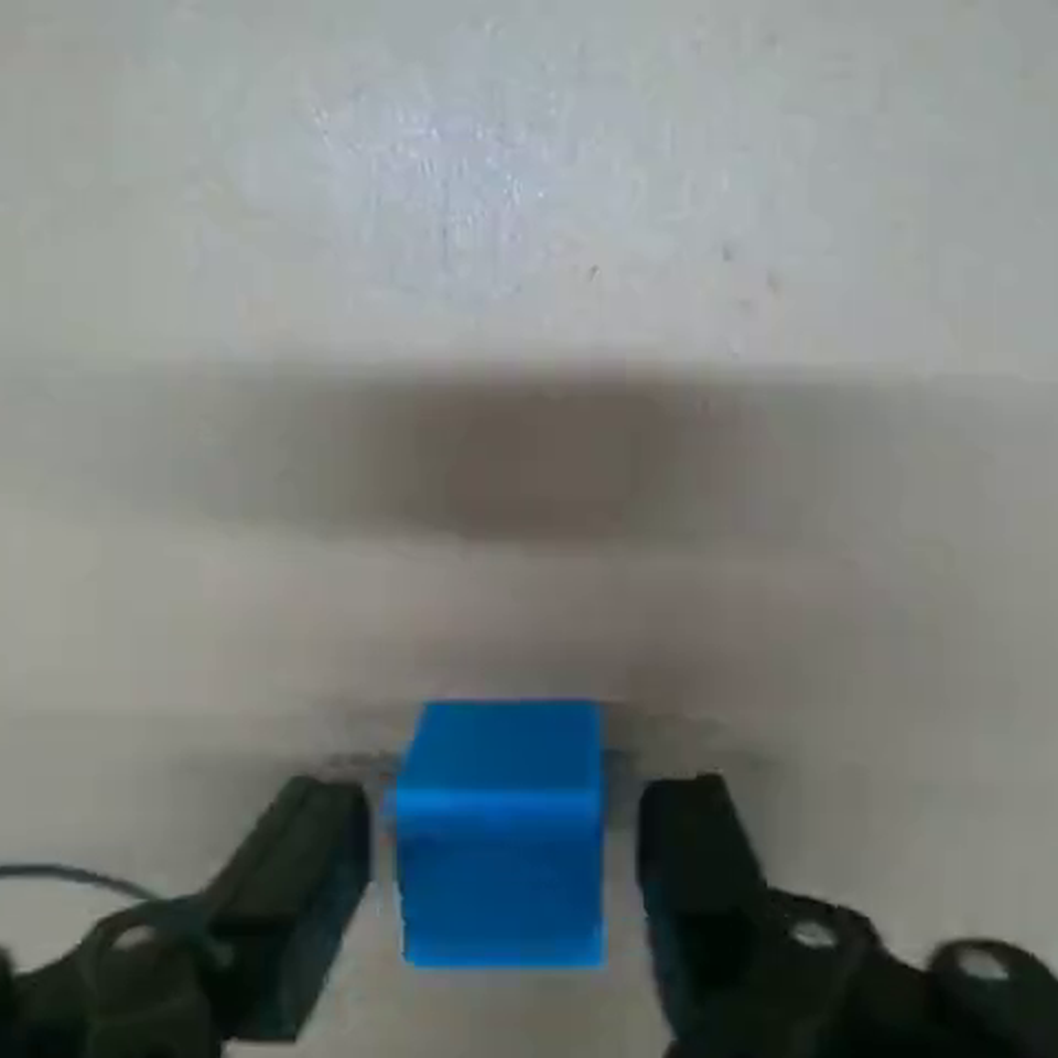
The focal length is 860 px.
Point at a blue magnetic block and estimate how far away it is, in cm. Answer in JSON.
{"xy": [501, 834], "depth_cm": 14.0}
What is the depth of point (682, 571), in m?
0.16
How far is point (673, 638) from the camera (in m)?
0.17
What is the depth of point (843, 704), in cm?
16.8
